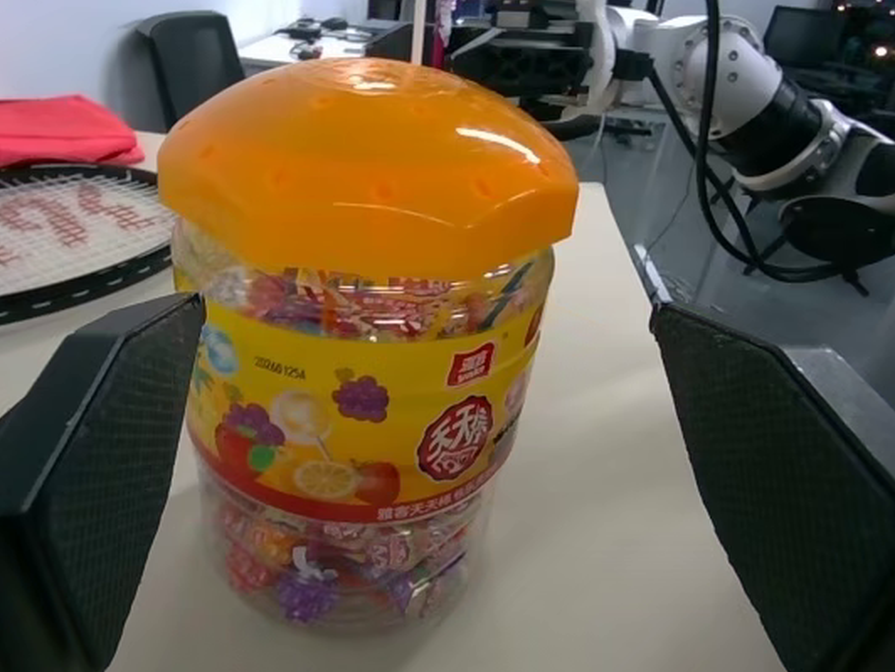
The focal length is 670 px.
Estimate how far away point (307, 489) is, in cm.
20.1
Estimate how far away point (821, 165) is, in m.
0.391
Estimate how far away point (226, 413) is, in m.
0.200
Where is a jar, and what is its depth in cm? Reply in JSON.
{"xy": [362, 329], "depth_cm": 17.3}
